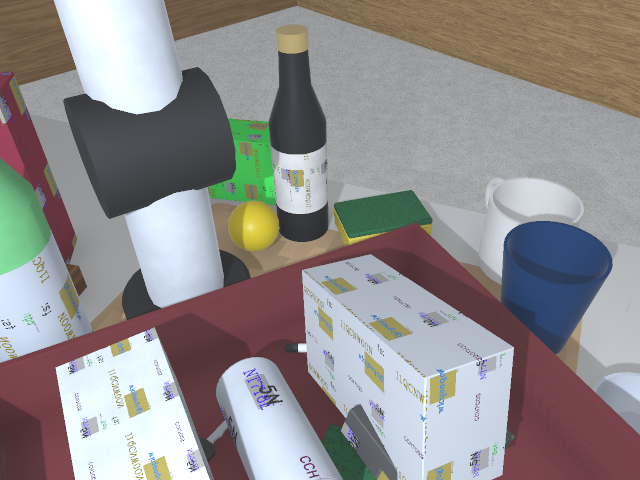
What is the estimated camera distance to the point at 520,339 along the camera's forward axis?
1.445 ft

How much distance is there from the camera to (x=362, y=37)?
346.2cm

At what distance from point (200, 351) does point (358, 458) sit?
0.593ft

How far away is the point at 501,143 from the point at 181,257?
2.165 metres

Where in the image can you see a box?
(409,369)

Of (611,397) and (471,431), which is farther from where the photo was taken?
(611,397)

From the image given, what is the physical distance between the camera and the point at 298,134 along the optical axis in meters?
0.559

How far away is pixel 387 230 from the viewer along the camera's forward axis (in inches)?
24.28

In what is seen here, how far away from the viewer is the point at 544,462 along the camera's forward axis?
426mm

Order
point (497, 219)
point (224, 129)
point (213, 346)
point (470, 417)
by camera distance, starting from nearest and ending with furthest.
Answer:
point (470, 417)
point (224, 129)
point (213, 346)
point (497, 219)

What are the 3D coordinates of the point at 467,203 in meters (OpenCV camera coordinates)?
(0.543, -0.134, 2.067)

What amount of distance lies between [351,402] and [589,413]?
0.167 metres

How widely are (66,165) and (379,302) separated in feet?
1.931

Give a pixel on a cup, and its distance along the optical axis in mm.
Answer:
[554,263], 515 mm

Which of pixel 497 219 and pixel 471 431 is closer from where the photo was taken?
pixel 471 431

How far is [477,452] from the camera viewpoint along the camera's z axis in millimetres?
344

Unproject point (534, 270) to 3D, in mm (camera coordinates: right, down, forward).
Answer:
(200, 29, 524)

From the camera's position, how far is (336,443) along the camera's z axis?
40.8 centimetres

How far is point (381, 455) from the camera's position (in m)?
0.369
